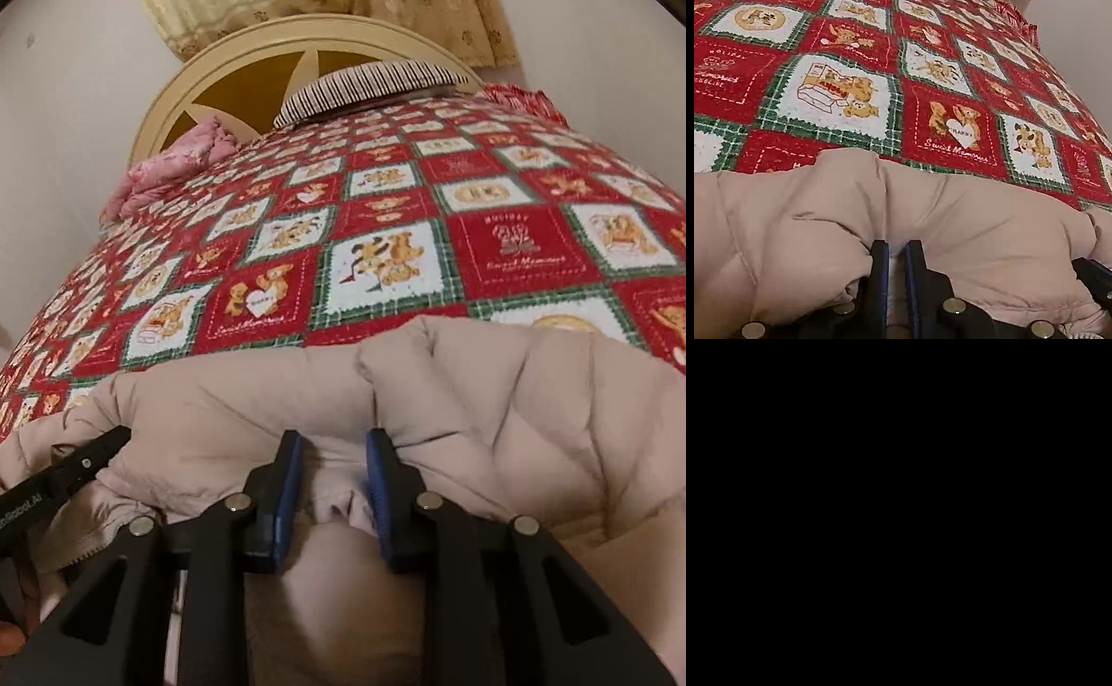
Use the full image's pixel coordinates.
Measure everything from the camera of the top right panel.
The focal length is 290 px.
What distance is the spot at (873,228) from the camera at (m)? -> The distance between the lens and the spot at (873,228) is 0.120 meters.
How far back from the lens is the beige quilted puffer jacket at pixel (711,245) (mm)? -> Seen from the camera, the beige quilted puffer jacket at pixel (711,245) lies at a depth of 87 millimeters.
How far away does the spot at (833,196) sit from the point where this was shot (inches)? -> From the lens, the spot at (833,196) is about 4.5 inches away.
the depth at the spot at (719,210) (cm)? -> In camera coordinates, the spot at (719,210) has a depth of 9.7 centimeters.
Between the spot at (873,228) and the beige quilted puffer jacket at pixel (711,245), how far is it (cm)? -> The vector from the beige quilted puffer jacket at pixel (711,245) to the spot at (873,228) has a length of 6.7 centimeters.
